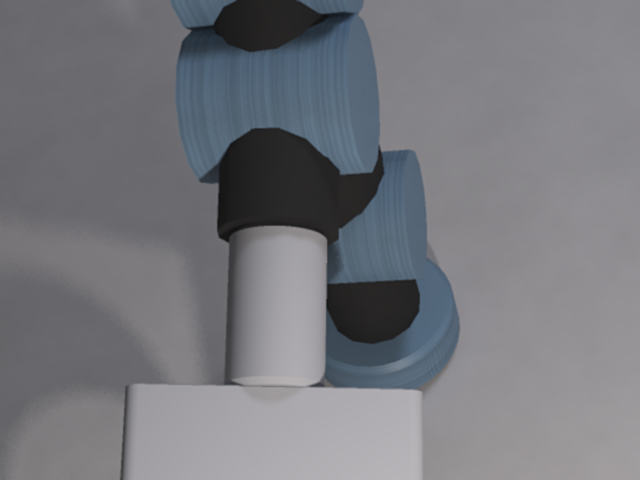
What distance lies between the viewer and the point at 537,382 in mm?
856

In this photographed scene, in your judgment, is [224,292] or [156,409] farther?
[224,292]

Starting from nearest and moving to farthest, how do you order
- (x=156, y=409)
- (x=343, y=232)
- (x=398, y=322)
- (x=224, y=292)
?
(x=156, y=409) < (x=343, y=232) < (x=398, y=322) < (x=224, y=292)

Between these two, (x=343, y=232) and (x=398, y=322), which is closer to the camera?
(x=343, y=232)

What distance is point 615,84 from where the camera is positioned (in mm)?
1001

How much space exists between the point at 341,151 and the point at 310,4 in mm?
72

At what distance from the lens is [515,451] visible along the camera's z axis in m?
0.829

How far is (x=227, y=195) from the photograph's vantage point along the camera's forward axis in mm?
639

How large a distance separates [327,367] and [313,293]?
0.245m

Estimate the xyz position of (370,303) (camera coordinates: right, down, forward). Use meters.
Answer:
(0.031, 0.039, 0.827)

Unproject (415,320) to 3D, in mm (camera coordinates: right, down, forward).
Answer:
(62, 52, 864)

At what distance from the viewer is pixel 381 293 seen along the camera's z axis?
2.699 ft

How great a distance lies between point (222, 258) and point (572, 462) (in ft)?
0.997

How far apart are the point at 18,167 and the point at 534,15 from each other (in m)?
0.433

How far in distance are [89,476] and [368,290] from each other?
0.232 metres

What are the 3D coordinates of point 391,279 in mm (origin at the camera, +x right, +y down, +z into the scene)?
(42, 23, 793)

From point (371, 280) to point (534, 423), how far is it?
0.472 feet

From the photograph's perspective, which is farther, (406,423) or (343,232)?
(343,232)

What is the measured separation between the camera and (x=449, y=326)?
861 mm

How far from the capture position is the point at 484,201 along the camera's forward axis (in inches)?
37.74

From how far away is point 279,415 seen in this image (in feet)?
2.004

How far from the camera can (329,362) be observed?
86.1 cm

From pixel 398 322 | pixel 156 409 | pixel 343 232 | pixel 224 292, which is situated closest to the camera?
pixel 156 409
